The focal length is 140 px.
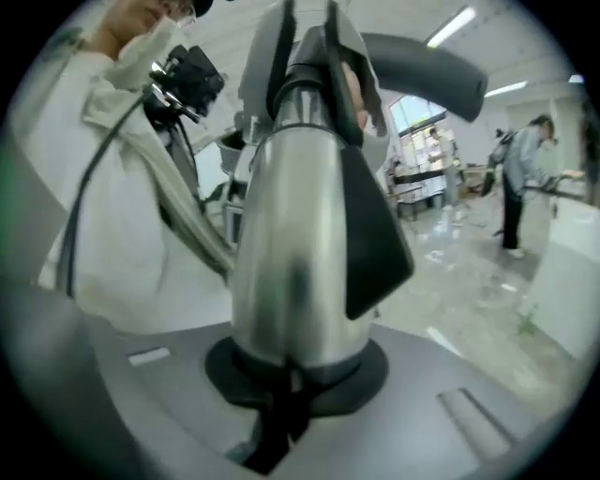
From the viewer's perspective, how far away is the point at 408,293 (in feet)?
3.29

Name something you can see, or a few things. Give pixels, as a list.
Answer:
- polished wand (291, 215)

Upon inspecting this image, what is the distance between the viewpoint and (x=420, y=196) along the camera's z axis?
89.19 inches

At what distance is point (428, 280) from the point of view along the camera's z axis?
1014mm

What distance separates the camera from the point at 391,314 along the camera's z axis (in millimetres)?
901

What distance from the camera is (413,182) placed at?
207.5cm

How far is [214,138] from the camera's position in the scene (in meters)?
1.99
